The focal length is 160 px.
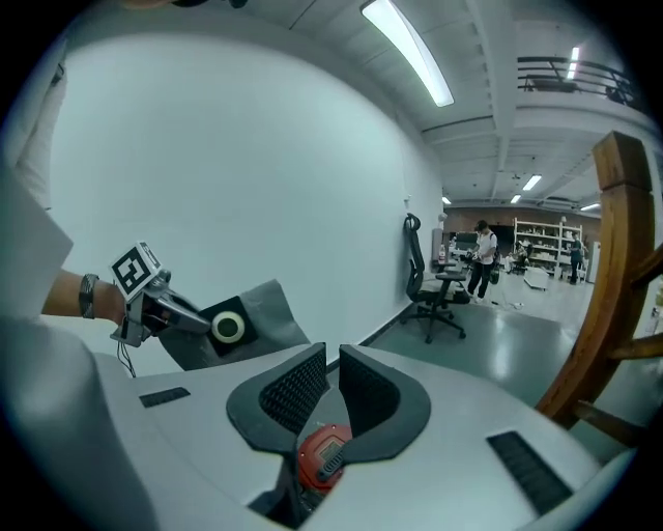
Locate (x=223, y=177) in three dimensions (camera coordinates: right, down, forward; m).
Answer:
(-0.428, -0.349, 0.490)

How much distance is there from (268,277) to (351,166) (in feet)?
2.81

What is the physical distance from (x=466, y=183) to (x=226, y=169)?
17.794 ft

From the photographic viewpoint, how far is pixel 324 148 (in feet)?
2.52

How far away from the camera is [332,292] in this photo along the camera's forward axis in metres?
0.94

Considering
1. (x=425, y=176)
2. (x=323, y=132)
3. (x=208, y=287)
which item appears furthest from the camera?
(x=425, y=176)

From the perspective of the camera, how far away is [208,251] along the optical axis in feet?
1.65

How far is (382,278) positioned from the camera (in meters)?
1.30

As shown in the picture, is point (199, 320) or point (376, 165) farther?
point (376, 165)

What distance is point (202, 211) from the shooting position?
1.528ft

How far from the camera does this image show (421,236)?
6.002ft

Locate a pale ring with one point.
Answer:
[228,328]

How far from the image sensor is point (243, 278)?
607mm

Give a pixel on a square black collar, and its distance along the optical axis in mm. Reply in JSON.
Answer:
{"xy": [248, 318], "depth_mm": 261}

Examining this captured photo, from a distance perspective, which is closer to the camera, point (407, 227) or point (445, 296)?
point (445, 296)

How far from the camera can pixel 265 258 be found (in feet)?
2.17

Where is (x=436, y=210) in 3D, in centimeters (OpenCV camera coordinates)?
(175.8, -96.4, 227.2)

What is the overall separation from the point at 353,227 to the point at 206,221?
80.3 centimetres

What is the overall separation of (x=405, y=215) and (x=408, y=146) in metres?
0.88
